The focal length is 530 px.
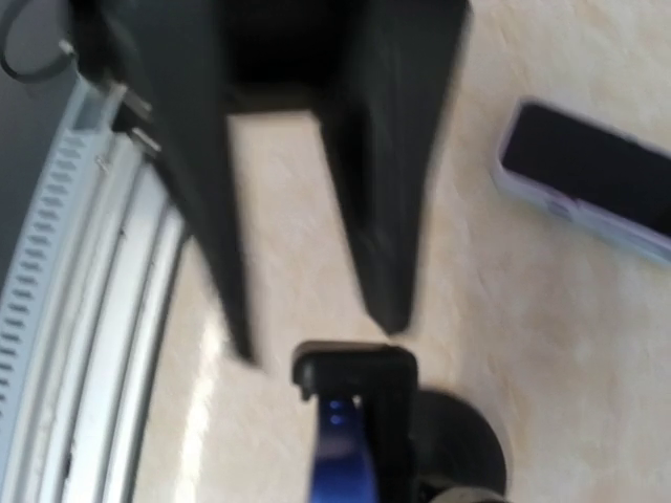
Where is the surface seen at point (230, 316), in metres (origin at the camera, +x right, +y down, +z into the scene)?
(-0.019, 0.013, 0.103)

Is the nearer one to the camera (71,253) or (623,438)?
(623,438)

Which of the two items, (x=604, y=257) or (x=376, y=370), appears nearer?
(x=376, y=370)

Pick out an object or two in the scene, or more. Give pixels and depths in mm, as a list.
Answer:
- light-cased phone (587,183): 339 mm
- clamp (356,371): 126 mm

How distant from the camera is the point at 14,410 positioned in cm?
33.1

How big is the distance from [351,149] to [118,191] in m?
0.300

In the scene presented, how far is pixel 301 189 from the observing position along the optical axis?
0.378m

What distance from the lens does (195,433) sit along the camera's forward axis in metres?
0.323

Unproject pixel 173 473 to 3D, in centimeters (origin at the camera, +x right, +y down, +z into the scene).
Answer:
(-9.9, 13.9, 31.5)

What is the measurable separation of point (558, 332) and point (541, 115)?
0.152m

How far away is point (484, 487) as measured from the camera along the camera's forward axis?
289 mm

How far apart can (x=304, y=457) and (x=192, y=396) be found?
82mm

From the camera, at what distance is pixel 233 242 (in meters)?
0.101

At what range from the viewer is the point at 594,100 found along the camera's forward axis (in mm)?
391

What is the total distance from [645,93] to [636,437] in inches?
10.66

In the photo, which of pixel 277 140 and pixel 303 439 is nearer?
pixel 303 439

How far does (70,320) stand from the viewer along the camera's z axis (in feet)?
1.156

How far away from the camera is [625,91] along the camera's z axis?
1.289ft
